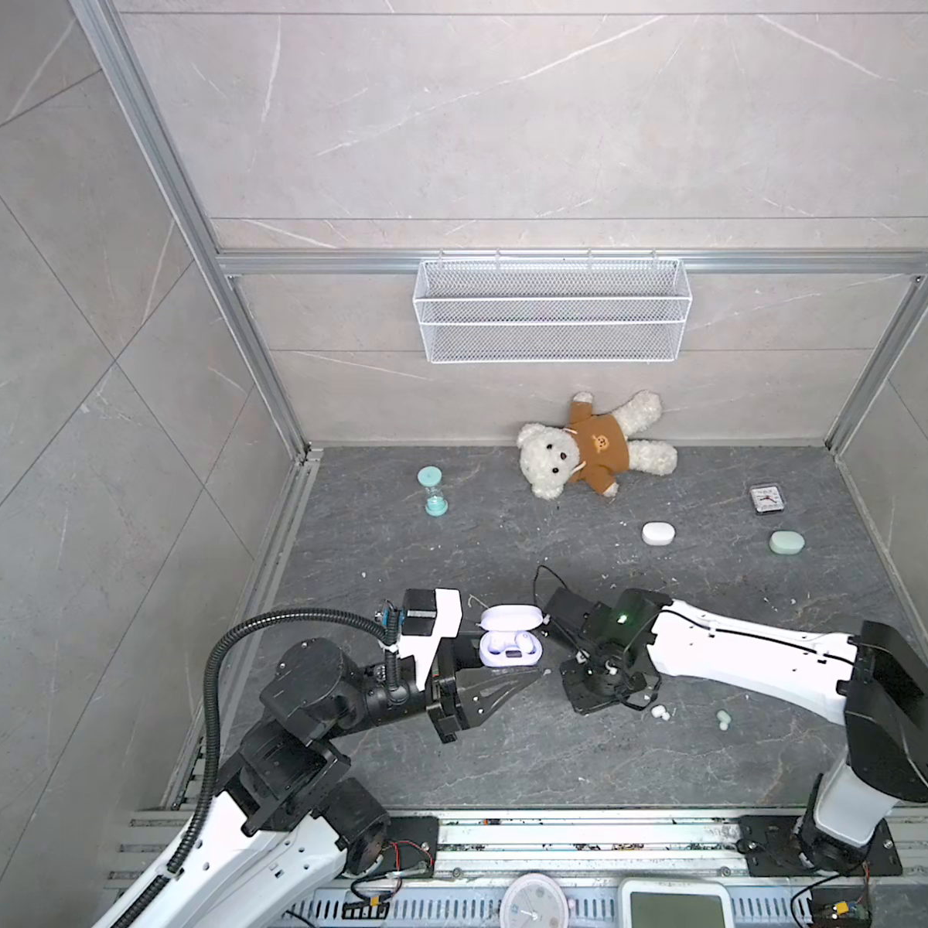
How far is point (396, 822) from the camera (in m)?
0.763
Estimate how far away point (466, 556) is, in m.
1.056
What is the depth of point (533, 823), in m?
0.783
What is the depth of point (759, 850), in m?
0.744
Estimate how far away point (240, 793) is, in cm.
48.2
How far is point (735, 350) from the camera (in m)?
1.087
